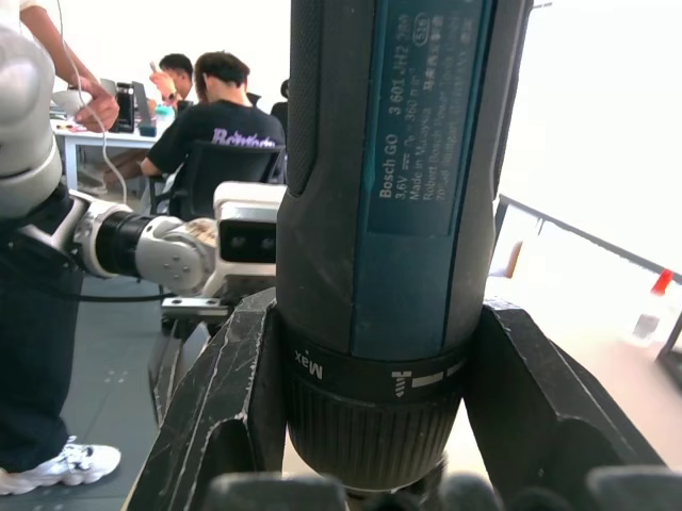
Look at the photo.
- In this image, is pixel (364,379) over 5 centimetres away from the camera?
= yes
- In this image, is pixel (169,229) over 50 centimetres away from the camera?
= no
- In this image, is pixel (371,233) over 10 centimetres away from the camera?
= no
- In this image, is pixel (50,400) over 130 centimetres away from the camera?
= no
